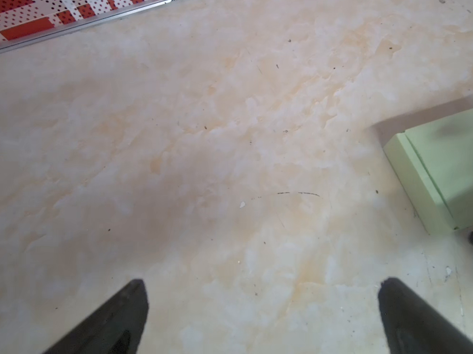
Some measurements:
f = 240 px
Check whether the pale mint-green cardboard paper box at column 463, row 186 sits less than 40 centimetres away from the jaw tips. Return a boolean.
true
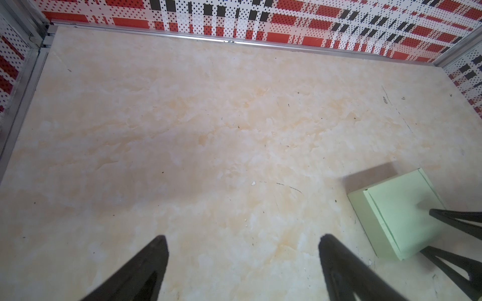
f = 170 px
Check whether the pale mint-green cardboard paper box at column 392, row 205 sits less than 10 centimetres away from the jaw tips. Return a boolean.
false
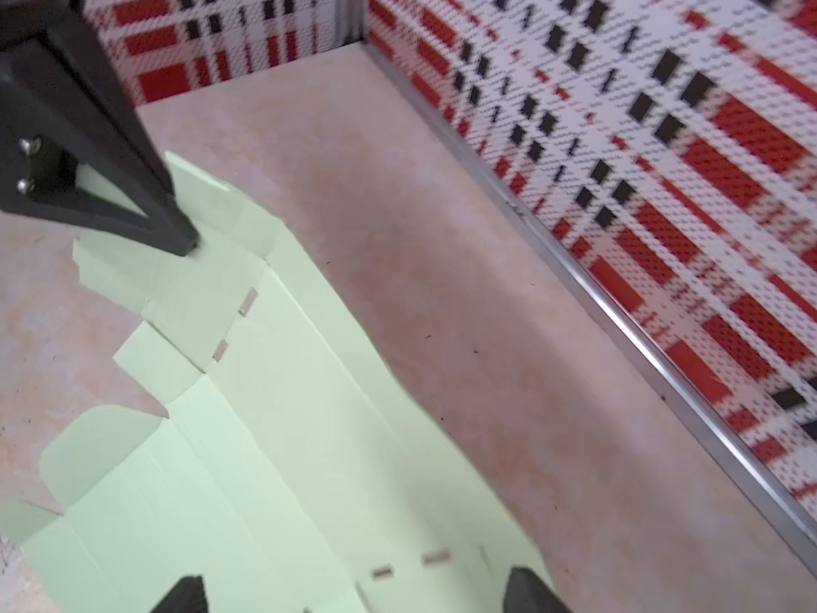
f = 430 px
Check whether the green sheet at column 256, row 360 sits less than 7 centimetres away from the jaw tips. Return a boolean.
false
